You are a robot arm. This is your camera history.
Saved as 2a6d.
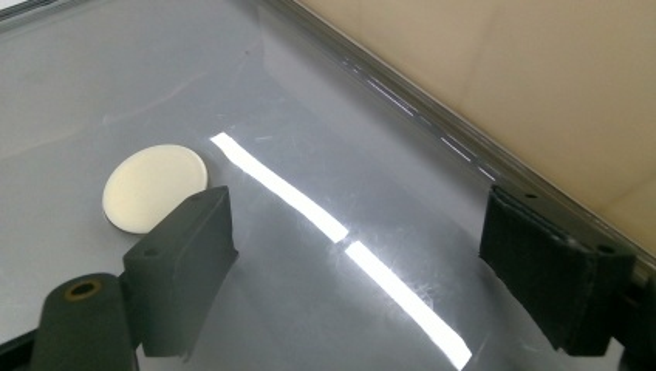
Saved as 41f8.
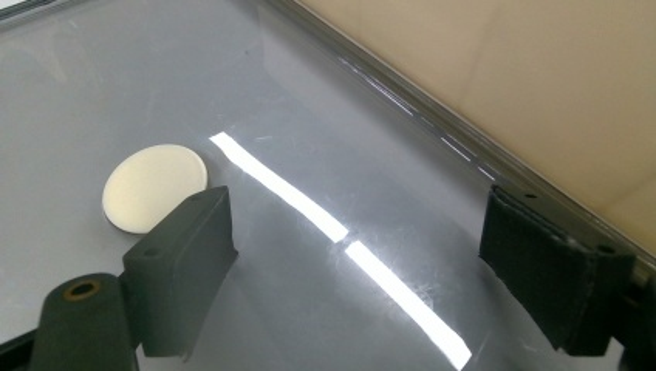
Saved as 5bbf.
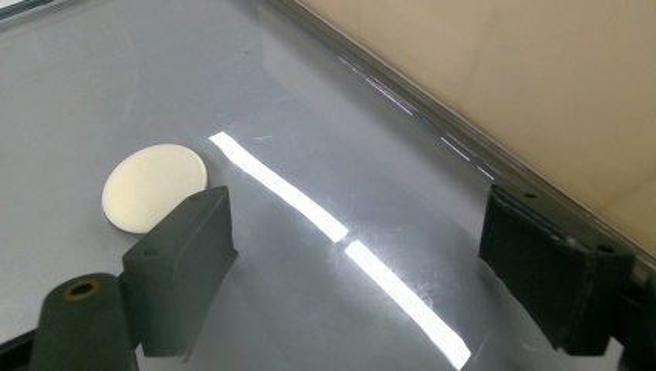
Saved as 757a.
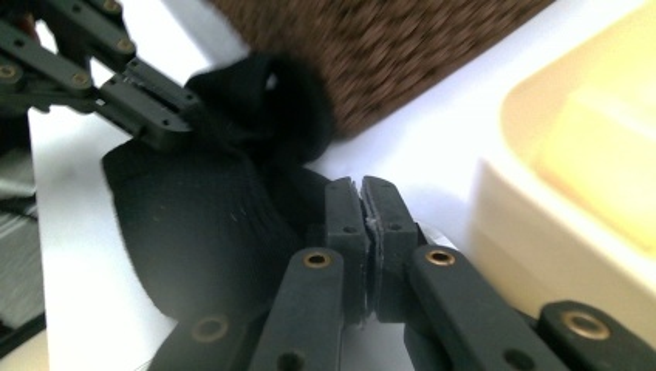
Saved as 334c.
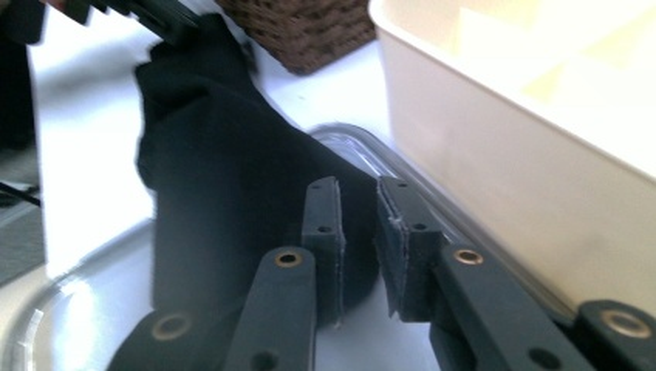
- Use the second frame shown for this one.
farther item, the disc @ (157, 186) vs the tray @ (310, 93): the tray
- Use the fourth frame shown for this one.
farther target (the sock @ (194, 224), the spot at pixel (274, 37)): the spot at pixel (274, 37)
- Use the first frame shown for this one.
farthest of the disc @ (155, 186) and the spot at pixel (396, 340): the disc @ (155, 186)
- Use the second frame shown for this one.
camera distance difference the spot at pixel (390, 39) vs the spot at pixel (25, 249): 3 cm
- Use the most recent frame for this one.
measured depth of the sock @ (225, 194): 17 cm
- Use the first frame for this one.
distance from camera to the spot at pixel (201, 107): 14 cm
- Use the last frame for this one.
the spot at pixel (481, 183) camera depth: 13 cm
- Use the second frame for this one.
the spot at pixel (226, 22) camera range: 17 cm
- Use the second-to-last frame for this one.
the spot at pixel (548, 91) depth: 12 cm
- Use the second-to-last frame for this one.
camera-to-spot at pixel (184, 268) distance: 13 cm
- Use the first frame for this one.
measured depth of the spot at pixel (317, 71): 15 cm
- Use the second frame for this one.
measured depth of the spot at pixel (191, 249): 6 cm
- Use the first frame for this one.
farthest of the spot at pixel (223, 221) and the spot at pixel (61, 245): the spot at pixel (61, 245)
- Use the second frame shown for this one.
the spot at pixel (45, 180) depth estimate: 12 cm
